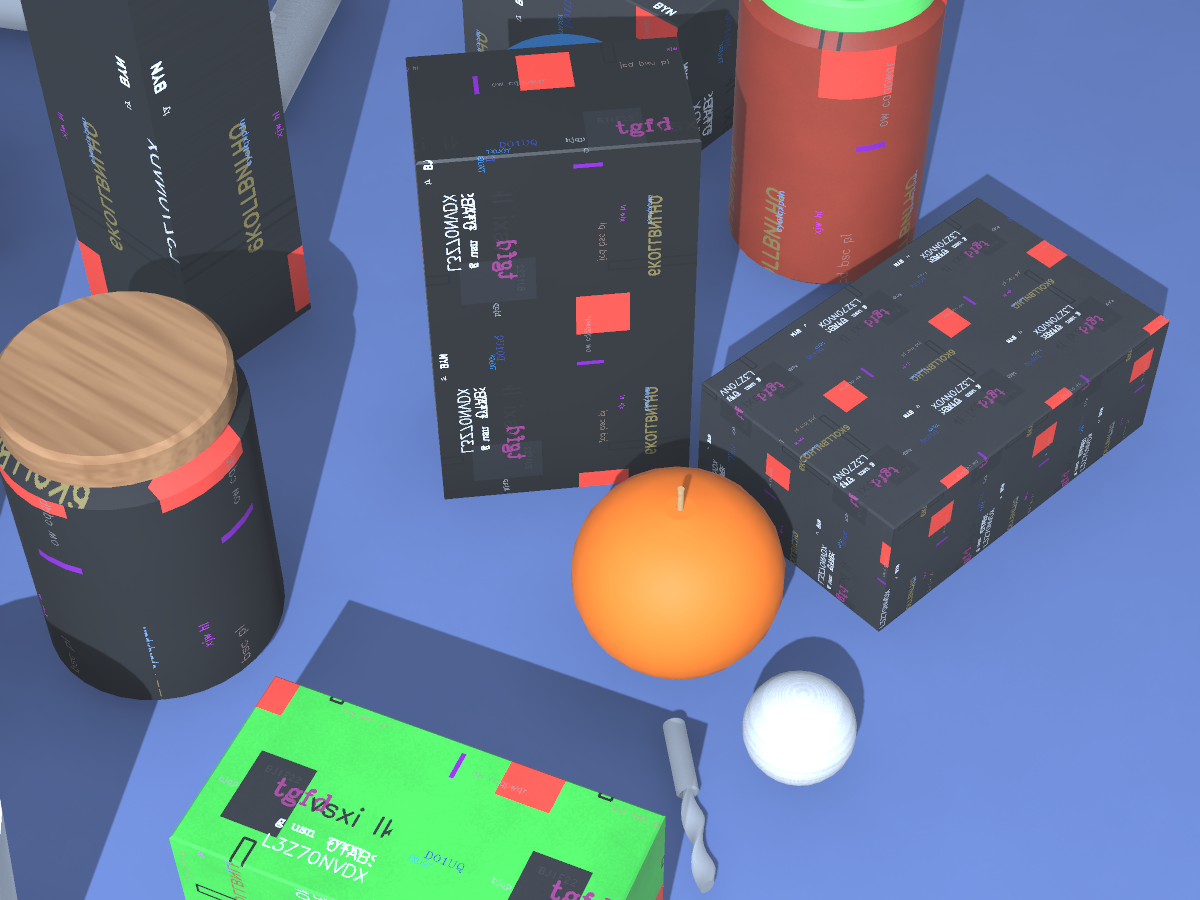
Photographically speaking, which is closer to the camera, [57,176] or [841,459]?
[841,459]

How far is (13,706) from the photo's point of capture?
0.796 metres

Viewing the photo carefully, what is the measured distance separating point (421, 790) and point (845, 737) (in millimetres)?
156

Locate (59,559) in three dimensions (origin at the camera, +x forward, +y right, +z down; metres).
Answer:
(0.740, -0.182, 0.037)

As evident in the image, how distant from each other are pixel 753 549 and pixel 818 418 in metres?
0.069

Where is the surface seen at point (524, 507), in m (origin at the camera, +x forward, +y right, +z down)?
(0.860, -0.030, 0.023)

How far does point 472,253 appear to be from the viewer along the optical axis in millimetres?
768

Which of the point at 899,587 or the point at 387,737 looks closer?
the point at 387,737

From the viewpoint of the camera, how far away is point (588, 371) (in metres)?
0.818

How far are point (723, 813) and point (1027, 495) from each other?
0.182 meters

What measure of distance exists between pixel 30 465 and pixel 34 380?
3.1 cm

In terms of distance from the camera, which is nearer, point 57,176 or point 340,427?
point 340,427

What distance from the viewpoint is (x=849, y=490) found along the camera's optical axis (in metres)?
0.785

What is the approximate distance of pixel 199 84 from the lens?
2.666 ft

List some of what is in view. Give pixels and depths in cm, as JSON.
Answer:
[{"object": "box", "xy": [930, 406], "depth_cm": 81.3}, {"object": "jar", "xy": [140, 494], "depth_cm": 71.4}]

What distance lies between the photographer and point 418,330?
36.49 inches

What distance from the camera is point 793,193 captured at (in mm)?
904

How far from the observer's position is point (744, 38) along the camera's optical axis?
2.878 feet
